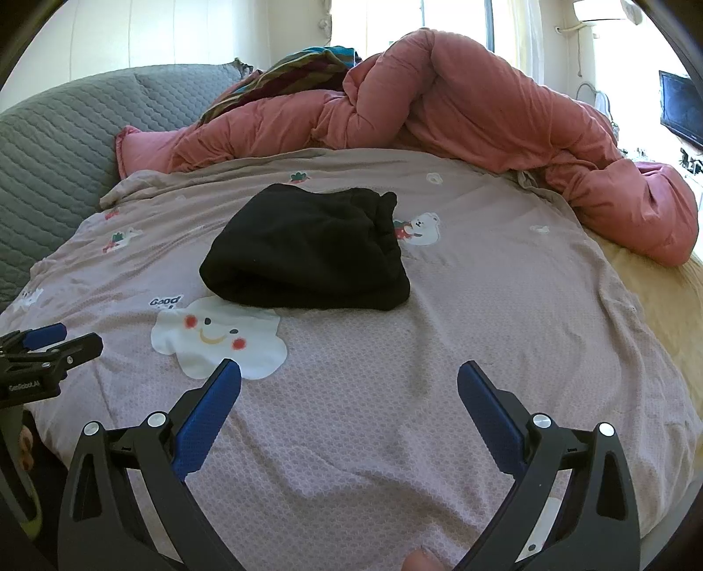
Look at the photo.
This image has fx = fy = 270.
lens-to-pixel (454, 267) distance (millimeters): 289
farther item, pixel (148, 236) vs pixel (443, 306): pixel (148, 236)
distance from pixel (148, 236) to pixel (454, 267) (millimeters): 526
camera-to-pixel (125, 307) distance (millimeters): 246
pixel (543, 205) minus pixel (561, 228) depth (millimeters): 78
